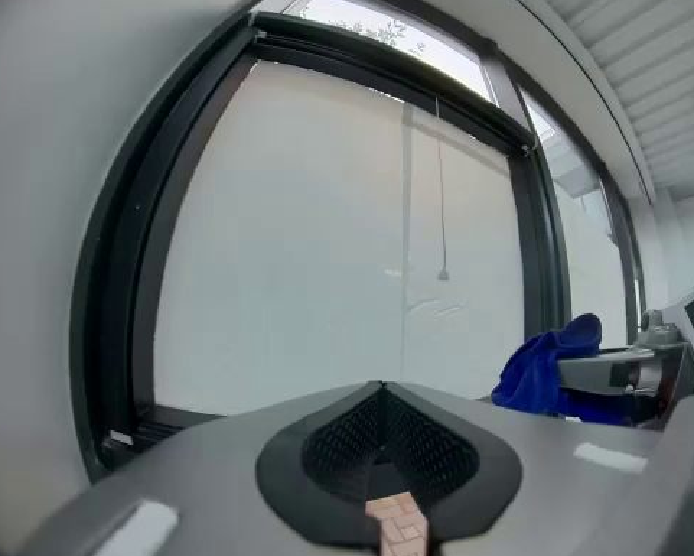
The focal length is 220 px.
(1) please estimate depth for the spot at pixel column 313, row 260
Solution: Approx. 38.7 cm
(2) please estimate depth for the spot at pixel column 403, row 400
Solution: Approx. 8.6 cm
(3) please estimate depth for the spot at pixel column 380, row 124
Solution: Approx. 47.4 cm
(4) please estimate depth for the spot at pixel column 396, row 459
Solution: Approx. 8.6 cm
